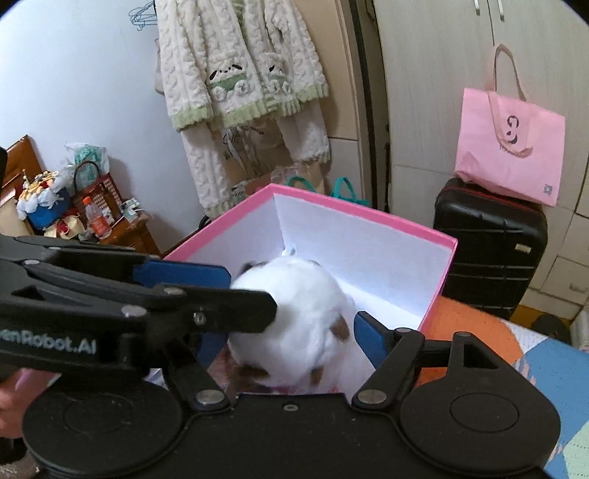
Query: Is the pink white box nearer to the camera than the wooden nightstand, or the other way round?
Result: the pink white box
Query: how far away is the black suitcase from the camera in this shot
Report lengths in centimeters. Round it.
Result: 57 centimetres
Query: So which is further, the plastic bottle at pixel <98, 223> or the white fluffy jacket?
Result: the plastic bottle
